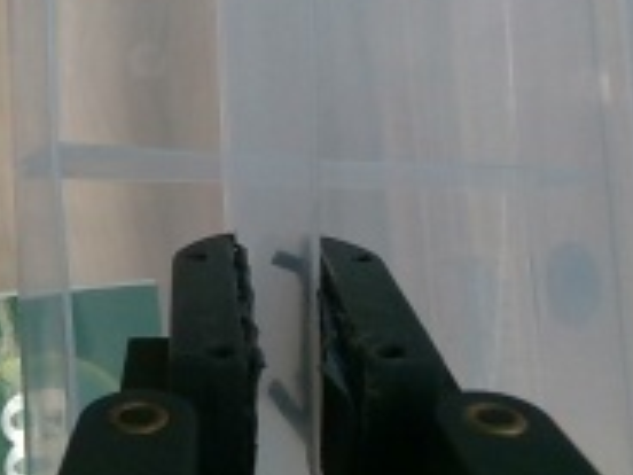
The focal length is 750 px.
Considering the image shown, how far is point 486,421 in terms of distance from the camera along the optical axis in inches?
3.02

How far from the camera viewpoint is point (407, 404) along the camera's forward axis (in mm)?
79

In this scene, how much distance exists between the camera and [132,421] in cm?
7.1

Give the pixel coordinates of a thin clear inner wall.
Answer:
(287, 98)

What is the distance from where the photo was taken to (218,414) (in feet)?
0.254

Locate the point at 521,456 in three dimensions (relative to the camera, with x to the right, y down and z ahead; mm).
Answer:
(18, 20, 71)

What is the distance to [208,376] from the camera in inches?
3.03

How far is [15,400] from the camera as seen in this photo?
0.563 feet

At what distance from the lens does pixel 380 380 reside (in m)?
0.078

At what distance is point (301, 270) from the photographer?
114mm

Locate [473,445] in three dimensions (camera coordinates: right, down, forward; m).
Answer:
(0.014, 0.019, 0.072)
